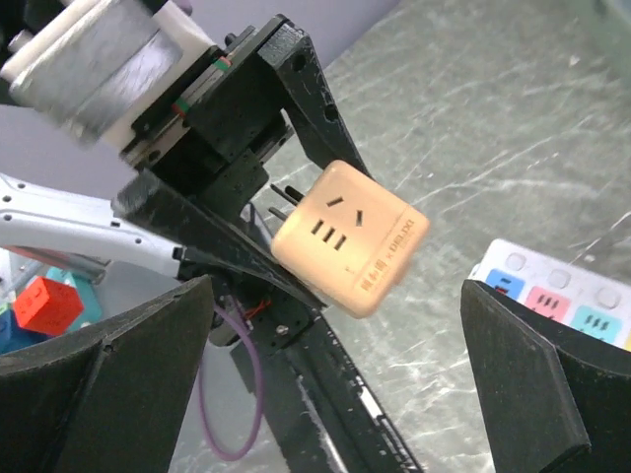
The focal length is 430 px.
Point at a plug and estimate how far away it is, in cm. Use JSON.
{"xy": [352, 246], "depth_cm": 19.5}
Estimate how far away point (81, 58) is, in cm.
11.5
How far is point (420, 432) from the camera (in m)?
0.41
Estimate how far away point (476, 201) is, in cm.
49.4
